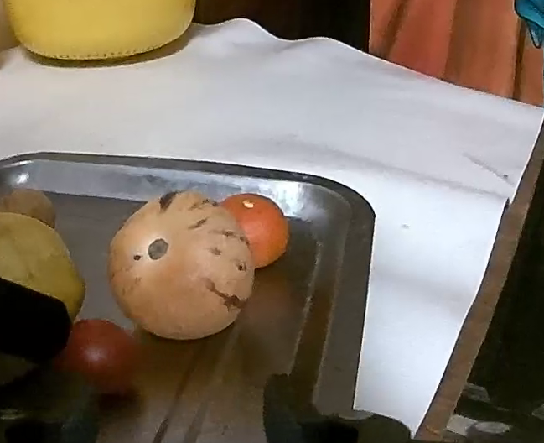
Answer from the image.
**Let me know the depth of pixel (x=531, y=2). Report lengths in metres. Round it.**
Pixel (x=531, y=2) sits about 0.69 meters away.

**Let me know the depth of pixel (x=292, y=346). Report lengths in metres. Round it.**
Pixel (x=292, y=346) sits about 0.21 meters away.

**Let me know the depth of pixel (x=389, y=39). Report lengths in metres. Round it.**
Pixel (x=389, y=39) sits about 0.80 meters away.

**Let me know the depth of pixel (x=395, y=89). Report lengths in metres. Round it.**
Pixel (x=395, y=89) sits about 0.48 meters away.

